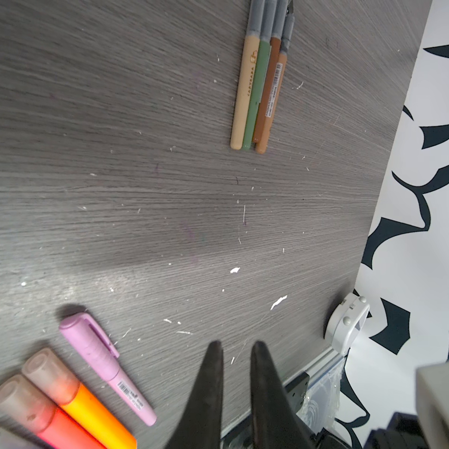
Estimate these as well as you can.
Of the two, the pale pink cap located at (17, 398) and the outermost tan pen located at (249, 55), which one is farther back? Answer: The outermost tan pen is further away.
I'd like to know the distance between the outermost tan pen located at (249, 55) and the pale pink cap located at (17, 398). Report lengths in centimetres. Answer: They're about 26.1 centimetres apart.
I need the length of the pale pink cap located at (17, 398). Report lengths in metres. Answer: It measures roughly 0.036 metres.
